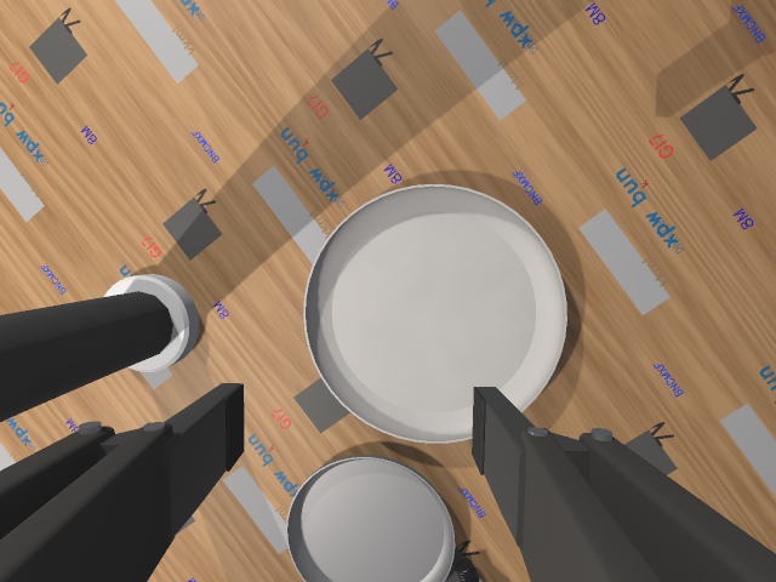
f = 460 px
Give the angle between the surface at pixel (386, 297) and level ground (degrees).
Around 0 degrees.
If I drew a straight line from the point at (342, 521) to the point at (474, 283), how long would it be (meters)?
Around 0.26 metres.
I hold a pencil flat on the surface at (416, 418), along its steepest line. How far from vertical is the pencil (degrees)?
Around 67 degrees.
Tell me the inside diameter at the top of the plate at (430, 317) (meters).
Around 0.22 metres.
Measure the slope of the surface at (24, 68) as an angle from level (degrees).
Around 0 degrees.
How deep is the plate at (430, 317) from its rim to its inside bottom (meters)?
Around 0.02 metres.
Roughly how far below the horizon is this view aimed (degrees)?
Around 81 degrees.
